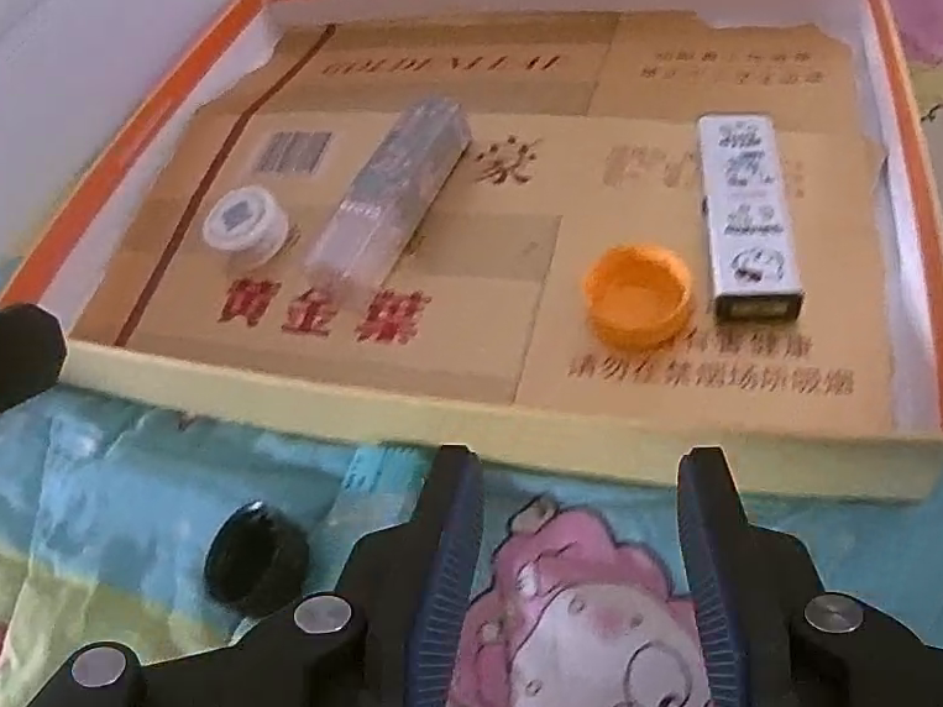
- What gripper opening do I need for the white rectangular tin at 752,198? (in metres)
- 0.025 m.
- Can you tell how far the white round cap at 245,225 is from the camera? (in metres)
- 0.243 m.
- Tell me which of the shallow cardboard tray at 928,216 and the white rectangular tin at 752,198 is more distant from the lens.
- The white rectangular tin.
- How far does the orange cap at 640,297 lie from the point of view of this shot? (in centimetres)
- 21.9 cm.
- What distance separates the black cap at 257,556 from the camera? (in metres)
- 0.170 m.
